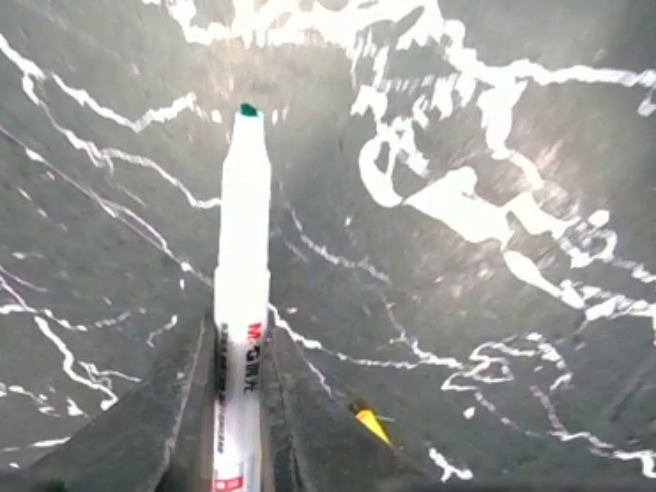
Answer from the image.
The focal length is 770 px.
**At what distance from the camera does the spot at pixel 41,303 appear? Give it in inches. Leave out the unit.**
9.4

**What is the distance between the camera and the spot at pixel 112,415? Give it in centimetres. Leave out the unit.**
9.4

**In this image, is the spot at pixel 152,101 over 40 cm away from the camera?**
No.

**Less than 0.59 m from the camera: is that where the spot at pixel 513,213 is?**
Yes.

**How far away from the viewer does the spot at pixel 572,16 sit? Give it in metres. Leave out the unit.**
0.231

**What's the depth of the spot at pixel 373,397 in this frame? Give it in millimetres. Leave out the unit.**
247

